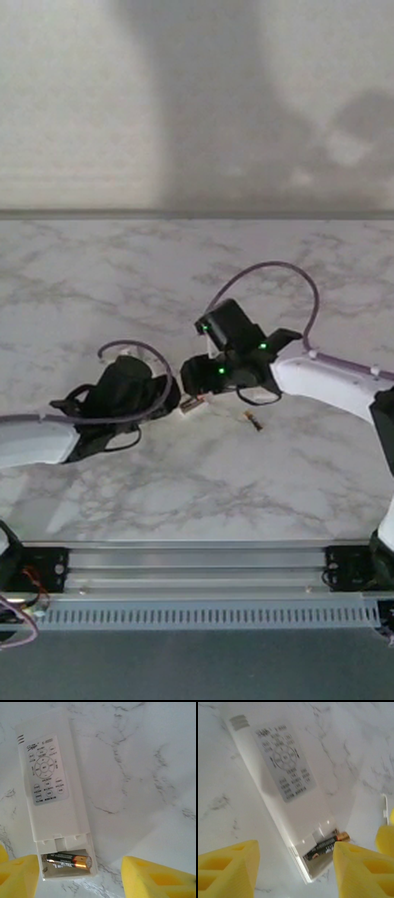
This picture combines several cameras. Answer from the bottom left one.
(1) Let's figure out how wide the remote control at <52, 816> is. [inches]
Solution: approx. 2.1 inches
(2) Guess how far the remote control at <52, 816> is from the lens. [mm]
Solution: approx. 142 millimetres
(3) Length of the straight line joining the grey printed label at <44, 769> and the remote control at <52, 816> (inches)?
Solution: approx. 1.7 inches
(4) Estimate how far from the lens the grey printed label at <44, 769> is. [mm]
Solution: approx. 145 millimetres
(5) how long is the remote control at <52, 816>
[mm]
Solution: approx. 151 millimetres
